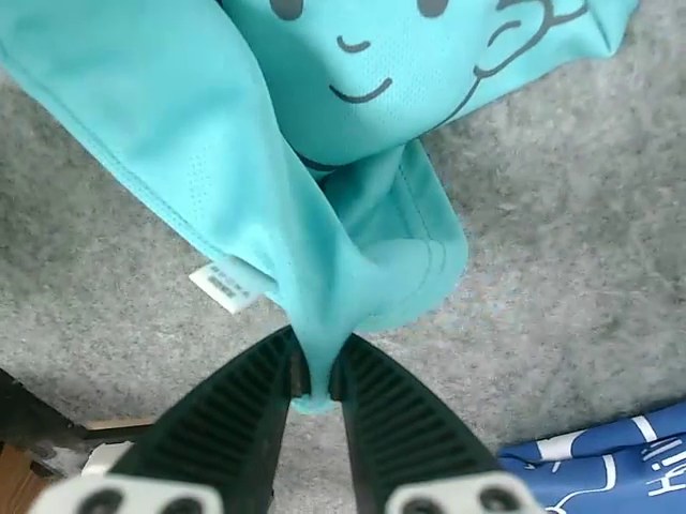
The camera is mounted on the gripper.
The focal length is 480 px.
Estimate the extra distance from the camera to the point at 435,133 compared with the point at 496,25. Report lengths in cm. No need to be exact. Spell it out. -> three centimetres
Estimate how far from the lens the point at 588,245 is. Report lengths in cm. No need to be exact. Spell it out. -> twenty centimetres
Say the depth of the point at 86,326. Report lengths in cm. No need to be exact. Spell it out. -> twenty-three centimetres
please estimate depth for the point at 222,316
Report lengths in cm. No need to be exact. Spell it out. -> twenty-three centimetres
